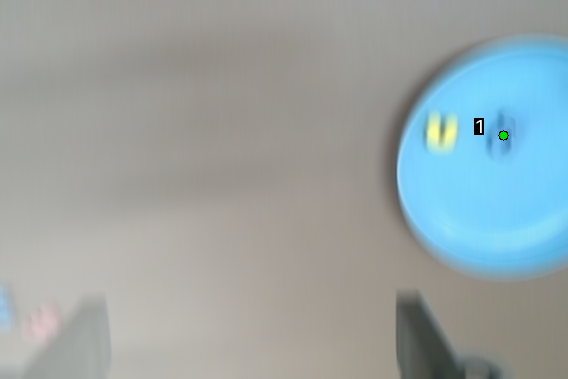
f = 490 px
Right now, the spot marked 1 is 31.1cm from the gripper tips.
